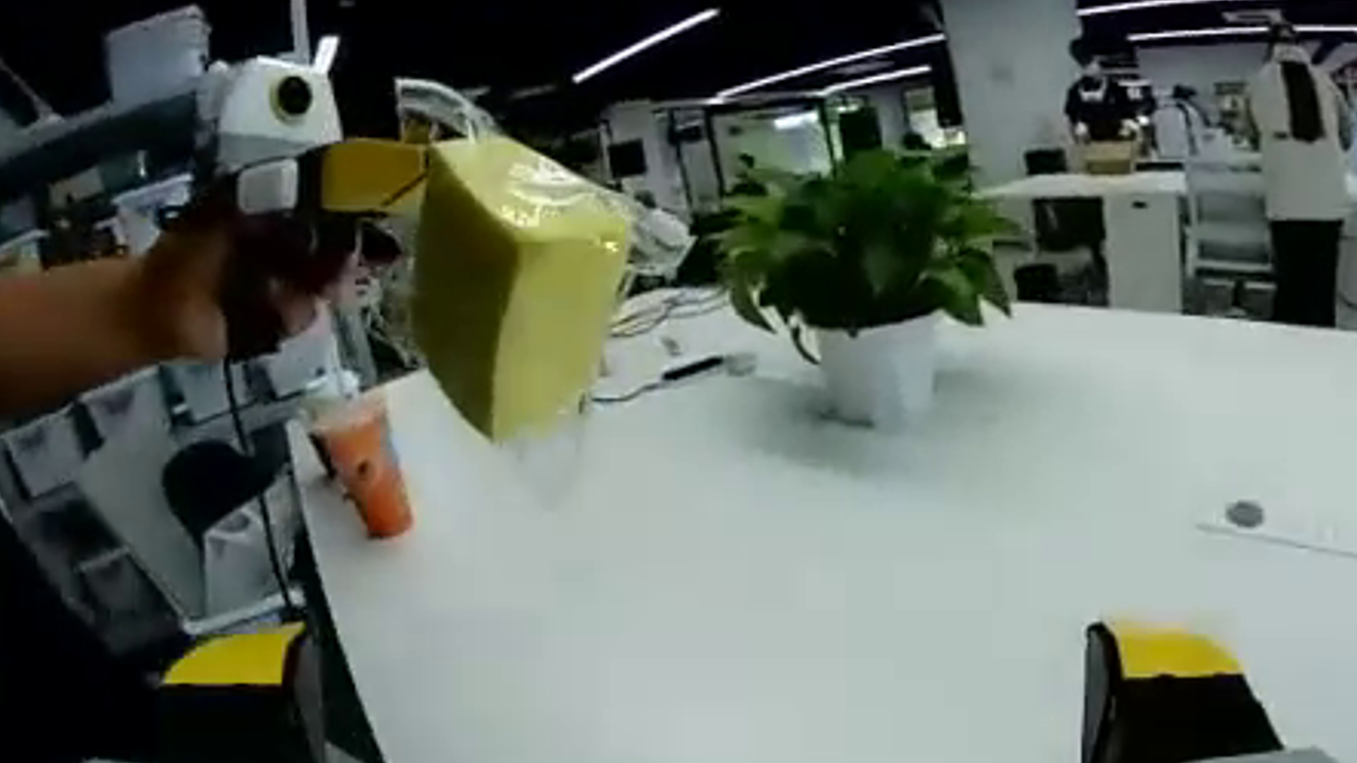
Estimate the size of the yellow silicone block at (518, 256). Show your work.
Real size ≈ 8.7 cm
Opposite edges: (484, 431), (538, 157)
Size in pixels = √((538 - 484)² + (431 - 157)²) = 279 px
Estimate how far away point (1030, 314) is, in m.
1.05
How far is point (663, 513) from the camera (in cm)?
66.4
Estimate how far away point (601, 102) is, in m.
5.53
